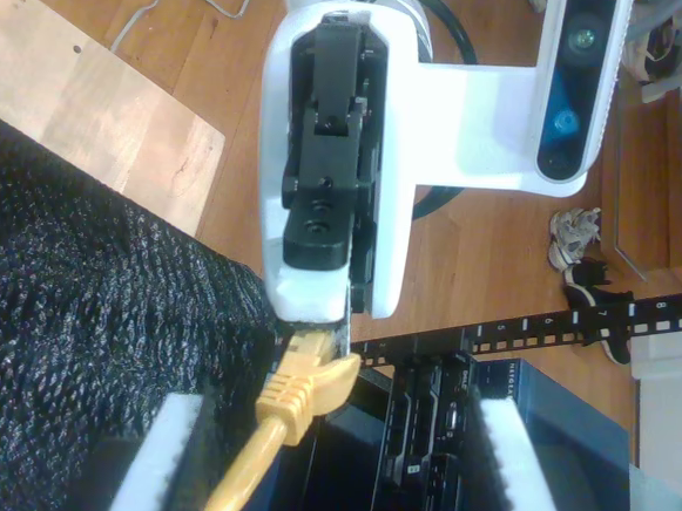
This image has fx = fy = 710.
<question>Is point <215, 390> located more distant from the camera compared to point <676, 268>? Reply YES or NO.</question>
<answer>NO</answer>
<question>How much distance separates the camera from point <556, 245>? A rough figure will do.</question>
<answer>117 inches</answer>
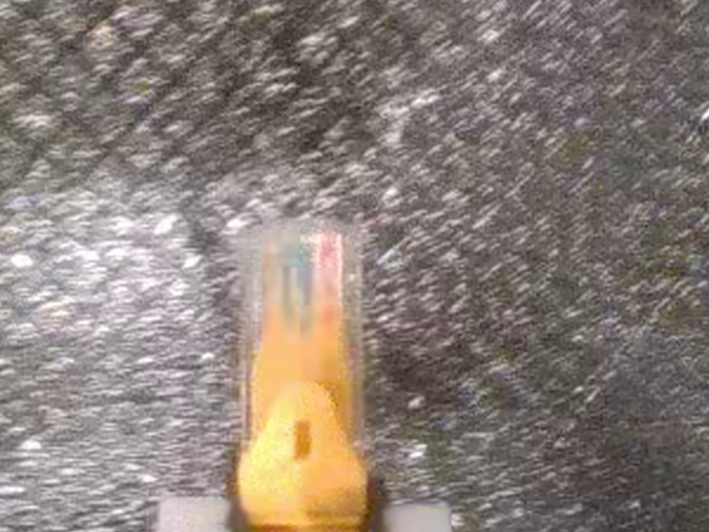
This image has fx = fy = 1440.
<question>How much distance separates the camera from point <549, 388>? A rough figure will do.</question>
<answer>12 inches</answer>
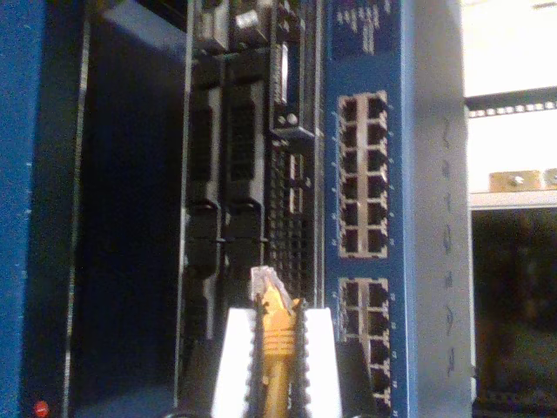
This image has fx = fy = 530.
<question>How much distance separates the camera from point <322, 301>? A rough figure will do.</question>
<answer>11 inches</answer>
